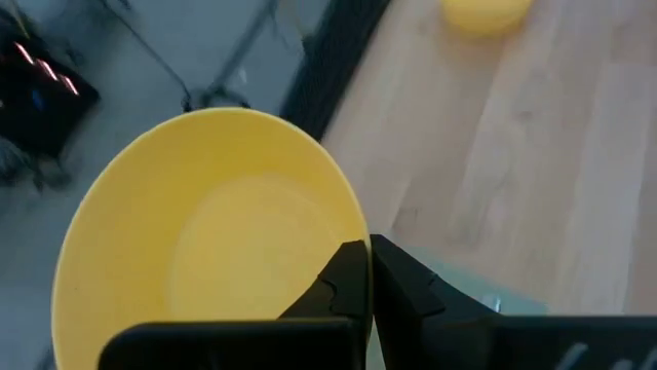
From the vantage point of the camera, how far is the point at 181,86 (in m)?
1.842

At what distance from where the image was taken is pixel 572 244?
27.8 cm

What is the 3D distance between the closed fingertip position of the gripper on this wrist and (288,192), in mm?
43

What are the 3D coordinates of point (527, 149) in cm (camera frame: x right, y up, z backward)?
(19.0, 3.7, -32.1)

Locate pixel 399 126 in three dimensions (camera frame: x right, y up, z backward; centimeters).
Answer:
(7.6, 6.8, -37.0)

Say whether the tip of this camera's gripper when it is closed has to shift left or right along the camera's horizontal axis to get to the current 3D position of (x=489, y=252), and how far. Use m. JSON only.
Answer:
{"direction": "right", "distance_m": 0.130}

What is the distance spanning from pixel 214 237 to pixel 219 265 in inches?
0.47

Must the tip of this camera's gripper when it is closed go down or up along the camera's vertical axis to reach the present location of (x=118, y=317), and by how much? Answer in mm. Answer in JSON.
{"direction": "down", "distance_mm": 31}

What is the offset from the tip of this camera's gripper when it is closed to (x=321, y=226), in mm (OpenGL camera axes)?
(-14, 4, -25)

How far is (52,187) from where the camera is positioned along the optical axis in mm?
1784

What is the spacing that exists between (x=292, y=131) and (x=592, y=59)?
381 mm

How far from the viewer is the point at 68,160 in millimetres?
1839

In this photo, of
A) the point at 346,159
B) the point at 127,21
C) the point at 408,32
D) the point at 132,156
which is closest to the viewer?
the point at 132,156

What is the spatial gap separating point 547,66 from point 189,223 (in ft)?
1.266

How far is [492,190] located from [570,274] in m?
0.093

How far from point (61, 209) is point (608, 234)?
2.163 m

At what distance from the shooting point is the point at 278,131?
119 millimetres

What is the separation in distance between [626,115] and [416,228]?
0.223 metres

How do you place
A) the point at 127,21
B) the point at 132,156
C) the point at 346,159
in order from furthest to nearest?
the point at 127,21
the point at 346,159
the point at 132,156

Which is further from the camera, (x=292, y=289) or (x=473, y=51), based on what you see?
(x=473, y=51)

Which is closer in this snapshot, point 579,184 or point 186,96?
point 579,184

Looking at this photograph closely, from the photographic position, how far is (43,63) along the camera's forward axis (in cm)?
181.6

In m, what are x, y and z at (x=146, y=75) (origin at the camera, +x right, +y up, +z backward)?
(-1.103, 0.670, -1.965)

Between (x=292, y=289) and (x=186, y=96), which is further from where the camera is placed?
(x=186, y=96)

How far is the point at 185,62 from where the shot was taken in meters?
1.926

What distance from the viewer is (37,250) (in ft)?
5.324

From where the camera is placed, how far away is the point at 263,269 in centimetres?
13.8
